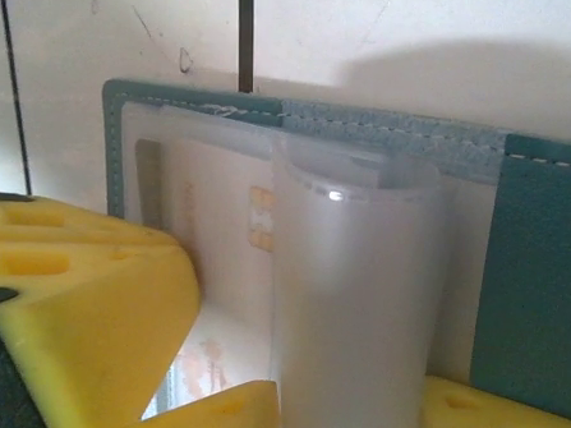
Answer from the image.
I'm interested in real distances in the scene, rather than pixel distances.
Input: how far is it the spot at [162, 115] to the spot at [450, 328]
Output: 0.077 m
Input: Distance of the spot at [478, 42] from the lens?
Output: 0.072 m
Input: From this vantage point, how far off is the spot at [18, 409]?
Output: 0.073 m
